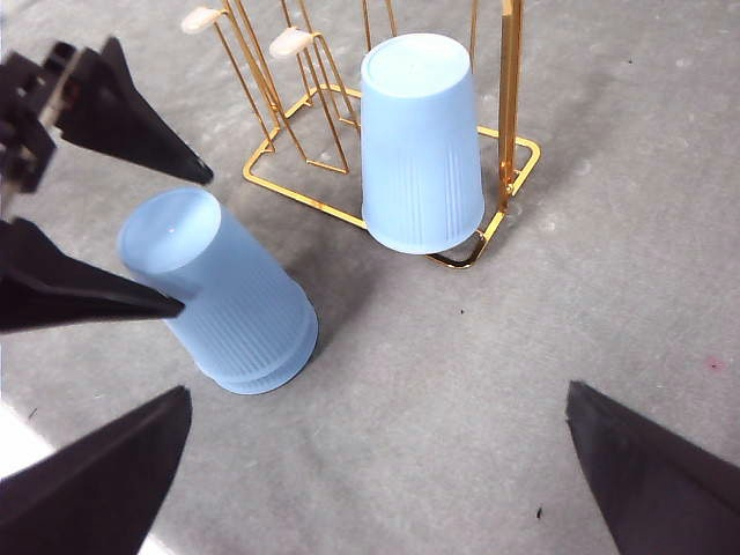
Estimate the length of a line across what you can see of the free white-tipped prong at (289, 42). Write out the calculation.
Real span ≈ 2.6 cm
Opposite edges: (271, 53), (308, 31)
Apparent span = √((308 - 271)² + (53 - 31)²) = 43 px
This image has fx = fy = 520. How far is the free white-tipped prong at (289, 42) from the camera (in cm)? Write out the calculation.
Distance = focal length × real span / apparent span = 520 × 2.6 / 43 = 31.4 cm
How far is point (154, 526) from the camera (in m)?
0.314
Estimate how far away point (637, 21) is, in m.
0.464
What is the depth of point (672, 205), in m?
0.360
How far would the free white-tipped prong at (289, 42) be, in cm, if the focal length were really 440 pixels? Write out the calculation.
Distance = focal length × real span / apparent span = 440 × 2.6 / 43 = 26.6 cm
